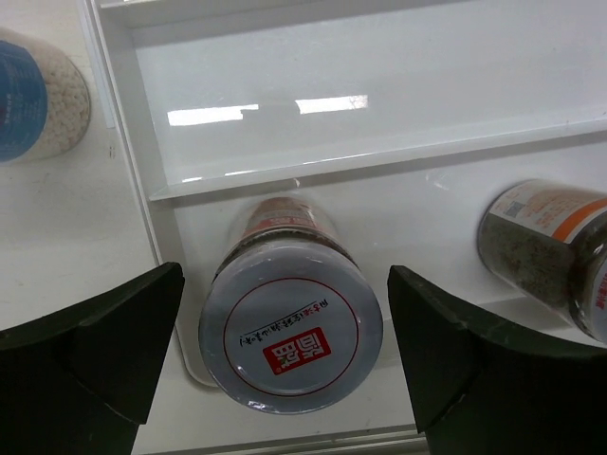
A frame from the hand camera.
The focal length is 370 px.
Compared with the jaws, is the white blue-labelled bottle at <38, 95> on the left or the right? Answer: left
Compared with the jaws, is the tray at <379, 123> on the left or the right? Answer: right
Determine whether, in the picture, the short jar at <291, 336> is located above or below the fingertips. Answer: Below.
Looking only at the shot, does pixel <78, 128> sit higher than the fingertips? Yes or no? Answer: Yes.
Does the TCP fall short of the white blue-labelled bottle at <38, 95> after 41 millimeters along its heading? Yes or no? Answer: Yes.
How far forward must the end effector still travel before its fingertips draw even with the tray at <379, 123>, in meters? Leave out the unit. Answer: 0.089
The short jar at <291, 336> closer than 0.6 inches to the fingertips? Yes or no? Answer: No.
